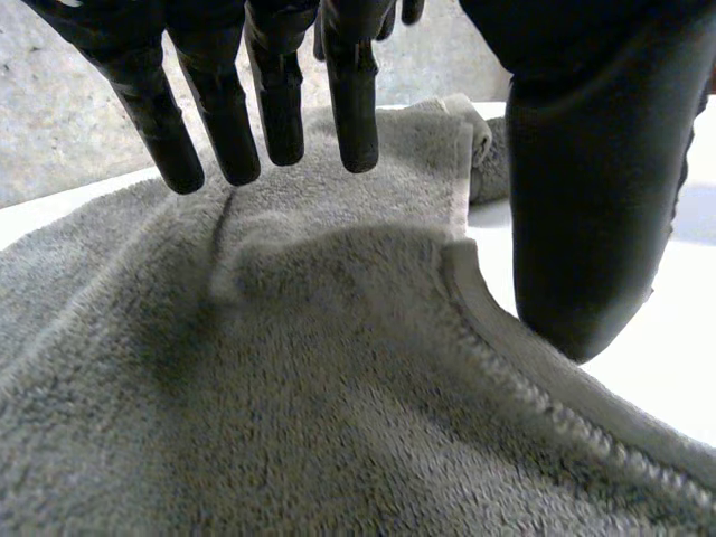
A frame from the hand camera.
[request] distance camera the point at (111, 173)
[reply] 609 mm.
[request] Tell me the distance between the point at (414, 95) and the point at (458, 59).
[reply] 136 mm.
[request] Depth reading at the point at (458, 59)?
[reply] 951 mm.
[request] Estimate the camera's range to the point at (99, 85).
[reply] 575 mm.
